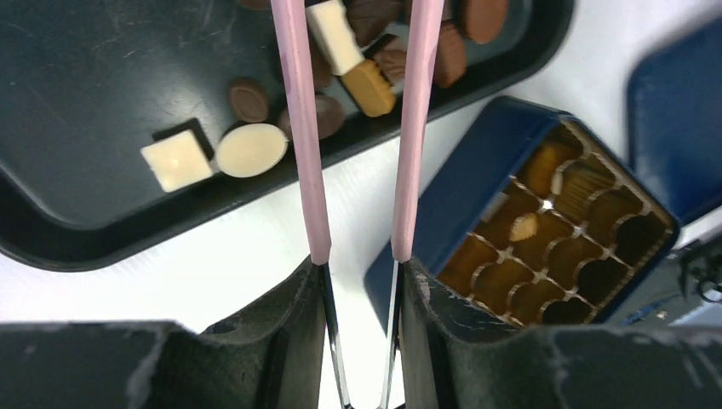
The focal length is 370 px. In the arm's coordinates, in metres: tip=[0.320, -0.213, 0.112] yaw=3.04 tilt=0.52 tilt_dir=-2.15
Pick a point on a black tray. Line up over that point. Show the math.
Black tray: at (118, 68)
Where the gripper would land: (322, 172)
Gap right in the image: about -0.101 m
Gap up in the image: about 0.066 m
Image right, in the arm's axes = (cos(yaw), sin(yaw)) = (cos(3.04), sin(3.04)) = (-0.995, 0.101)
Image up, in the arm's axes = (-sin(yaw), cos(yaw)) = (-0.101, -0.995)
Move = gap right * image right + gap up * image up = -0.101 * (-0.995, 0.101) + 0.066 * (-0.101, -0.995) = (0.094, -0.076) m
New position = tip + move = (0.320, -0.213) + (0.094, -0.076) = (0.414, -0.289) m
Distance to move = sqrt(0.094^2 + (-0.076)^2) = 0.121 m
Lined up already (within 0.02 m)? 0.121 >= 0.02, so no
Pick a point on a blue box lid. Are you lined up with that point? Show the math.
Blue box lid: at (675, 81)
Where the gripper would land: (322, 172)
Gap right in the image: about 0.279 m
Gap up in the image: about 0.051 m
Image right, in the arm's axes = (cos(yaw), sin(yaw)) = (cos(3.04), sin(3.04)) = (-0.995, 0.101)
Image up, in the arm's axes = (-sin(yaw), cos(yaw)) = (-0.101, -0.995)
Move = gap right * image right + gap up * image up = 0.279 * (-0.995, 0.101) + 0.051 * (-0.101, -0.995) = (-0.283, -0.023) m
New position = tip + move = (0.320, -0.213) + (-0.283, -0.023) = (0.037, -0.236) m
Distance to move = sqrt((-0.283)^2 + (-0.023)^2) = 0.284 m
Lined up (within 0.02 m)? 0.284 >= 0.02, so no
